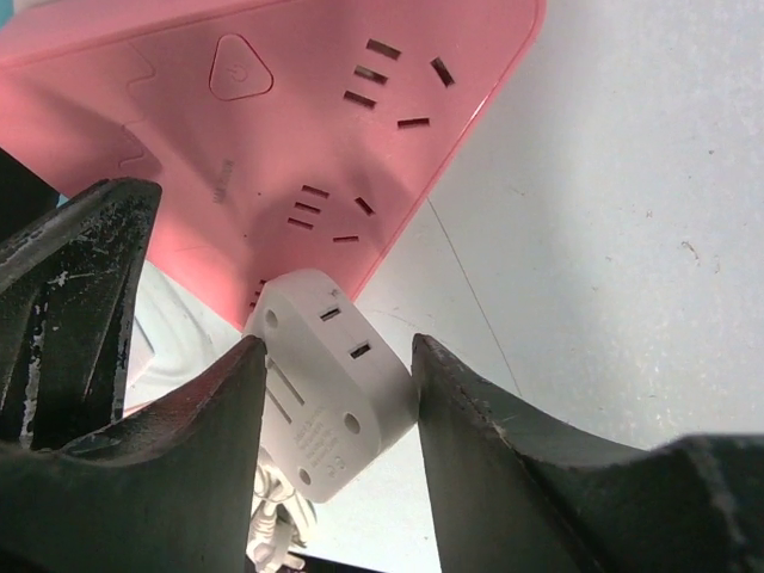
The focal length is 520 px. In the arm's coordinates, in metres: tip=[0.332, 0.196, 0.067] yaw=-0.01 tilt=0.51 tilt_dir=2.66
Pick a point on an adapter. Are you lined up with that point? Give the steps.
Adapter: at (342, 388)
Going straight down, the gripper lands at: (338, 347)
Gap right in the image ≈ 0.011 m
Gap up in the image ≈ 0.008 m (measured in the arm's xy plane; from this camera angle, the point appears below the landing spot)
Image right, in the arm's axes = (cos(yaw), sin(yaw)) = (cos(-0.01), sin(-0.01)) = (1.000, -0.010)
Image up, in the arm's axes = (-sin(yaw), cos(yaw)) = (0.010, 1.000)
Move = gap right × image right + gap up × image up = 0.011 × (1.000, -0.010) + 0.008 × (0.010, 1.000) = (0.011, 0.008) m
New position = tip + move = (0.332, 0.196) + (0.011, 0.008) = (0.343, 0.204) m
Distance to move = √(0.011² + 0.008²) = 0.014 m
Lined up (within 0.02 m)? 0.014 < 0.02, so yes
